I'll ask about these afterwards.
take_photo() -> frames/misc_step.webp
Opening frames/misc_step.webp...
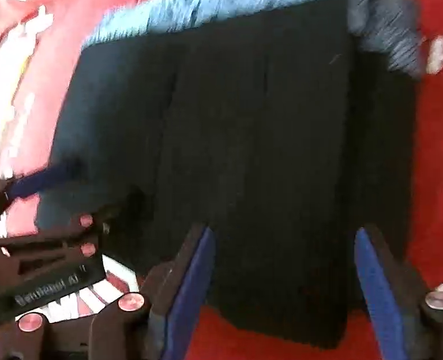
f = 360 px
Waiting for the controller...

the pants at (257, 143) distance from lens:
167 mm
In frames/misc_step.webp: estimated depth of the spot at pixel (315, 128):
151 mm
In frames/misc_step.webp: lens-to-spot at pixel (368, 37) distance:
148 mm
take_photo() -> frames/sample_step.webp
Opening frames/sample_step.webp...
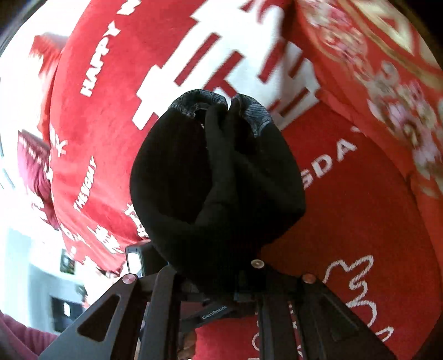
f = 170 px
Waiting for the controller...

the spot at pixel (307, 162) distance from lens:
207 mm
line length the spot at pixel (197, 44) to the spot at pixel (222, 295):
315 mm
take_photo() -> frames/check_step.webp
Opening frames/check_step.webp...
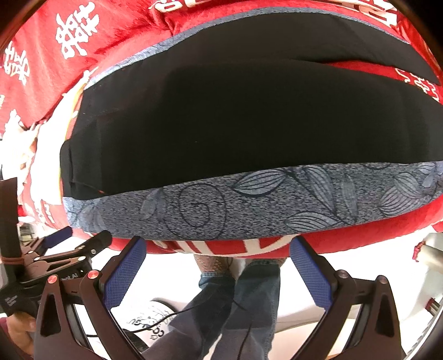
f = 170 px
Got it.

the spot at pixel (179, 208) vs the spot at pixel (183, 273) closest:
The spot at pixel (179, 208)
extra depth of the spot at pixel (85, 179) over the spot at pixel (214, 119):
27 mm
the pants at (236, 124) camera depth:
122 mm
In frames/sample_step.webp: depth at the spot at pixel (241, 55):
202 mm
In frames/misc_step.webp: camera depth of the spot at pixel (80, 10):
505 mm
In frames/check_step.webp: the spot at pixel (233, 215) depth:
127 mm
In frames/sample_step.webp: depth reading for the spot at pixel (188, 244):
69 mm
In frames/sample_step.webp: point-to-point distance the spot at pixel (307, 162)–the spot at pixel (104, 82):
423 mm
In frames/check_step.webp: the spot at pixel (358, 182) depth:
95 mm
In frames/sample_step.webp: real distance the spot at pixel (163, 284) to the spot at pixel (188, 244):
24 mm
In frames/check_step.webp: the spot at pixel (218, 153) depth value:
127 mm
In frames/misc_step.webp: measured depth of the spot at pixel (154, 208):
204 mm
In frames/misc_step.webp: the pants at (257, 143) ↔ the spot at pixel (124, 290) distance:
200 mm
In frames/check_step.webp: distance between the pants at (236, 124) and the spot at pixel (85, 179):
172 mm
